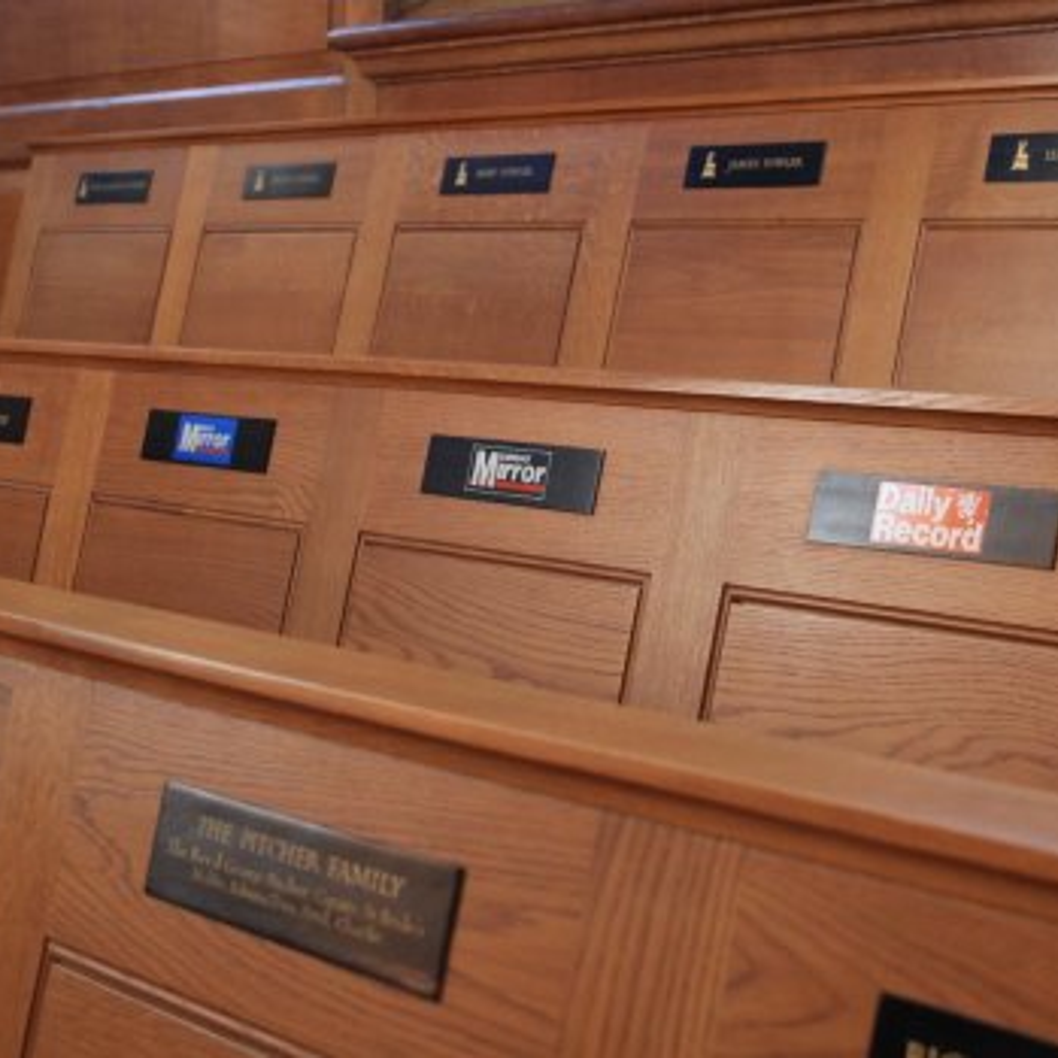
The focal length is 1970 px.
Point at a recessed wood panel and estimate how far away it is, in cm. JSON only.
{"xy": [920, 692], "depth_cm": 117.2}
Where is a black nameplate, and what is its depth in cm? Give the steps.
Location: (307, 886)
Opposite edges: (156, 832), (450, 938)
Apparent size = √((450 − 156)² + (938 − 832)²) = 313 px
Actual size ≈ 13.1 cm
Distance from the camera = focal length × actual size / apparent size = 1970 × 13.1 / 313 = 82.5 cm
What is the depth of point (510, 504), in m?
1.373
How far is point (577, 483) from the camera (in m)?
1.337
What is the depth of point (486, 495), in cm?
138.6
